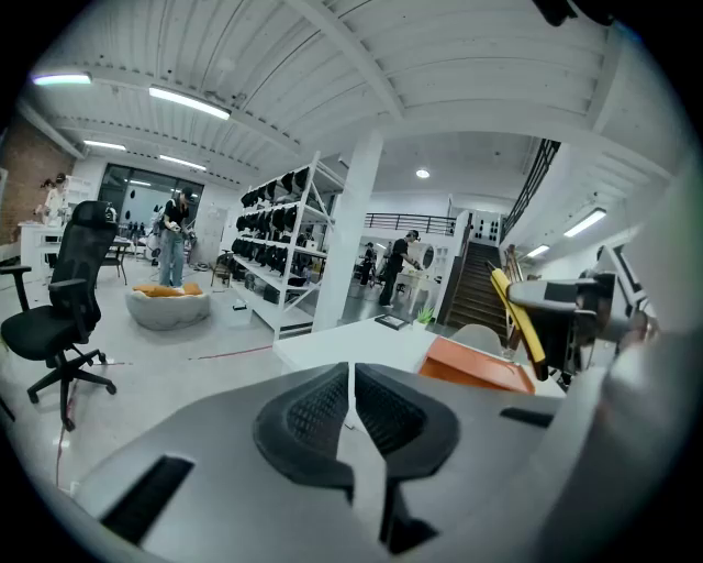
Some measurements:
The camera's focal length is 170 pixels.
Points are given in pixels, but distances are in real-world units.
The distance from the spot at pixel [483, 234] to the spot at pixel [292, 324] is 8.94 m.
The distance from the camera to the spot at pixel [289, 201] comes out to 2.05 m.
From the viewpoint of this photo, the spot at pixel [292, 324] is 1.87 m away.
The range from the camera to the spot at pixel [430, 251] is 3.83 m.
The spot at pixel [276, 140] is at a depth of 2.21 m.
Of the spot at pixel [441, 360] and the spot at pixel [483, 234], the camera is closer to the spot at pixel [441, 360].
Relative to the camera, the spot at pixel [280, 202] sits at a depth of 2.14 m.
